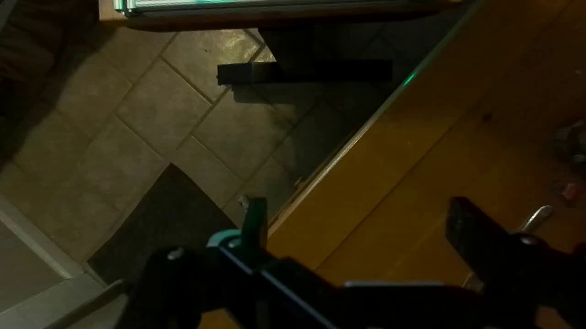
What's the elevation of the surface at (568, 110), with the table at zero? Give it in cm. 0.0
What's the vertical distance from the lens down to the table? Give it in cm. 46.7
